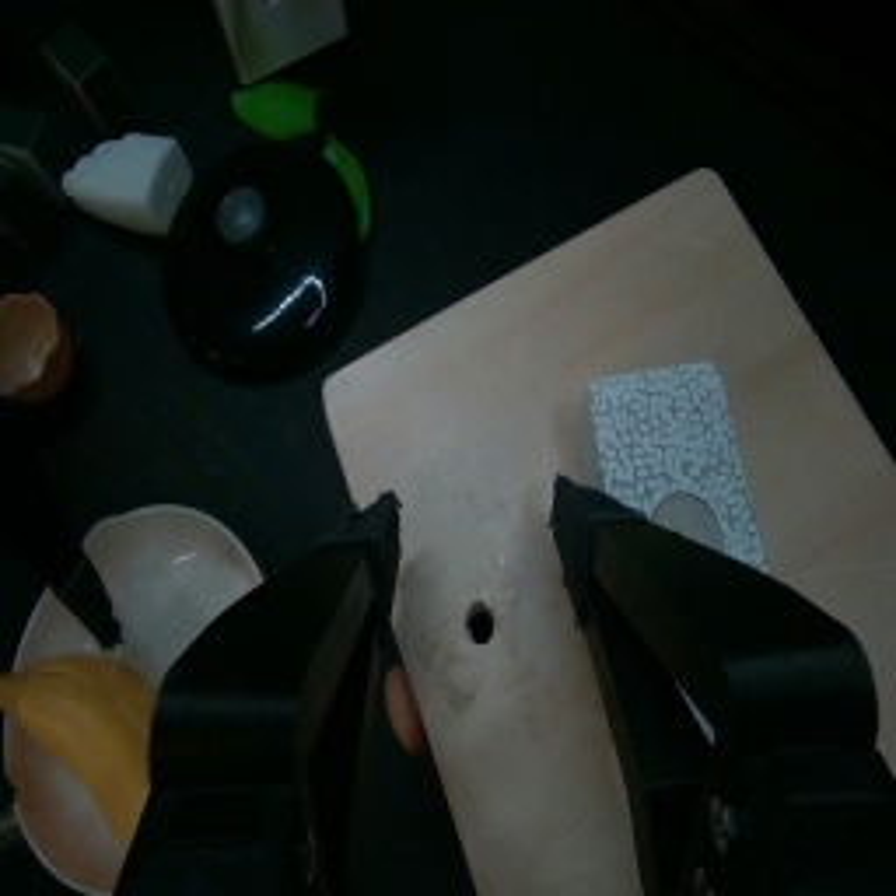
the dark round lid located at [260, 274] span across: 10.8 cm
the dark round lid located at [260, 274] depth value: 29.2 cm
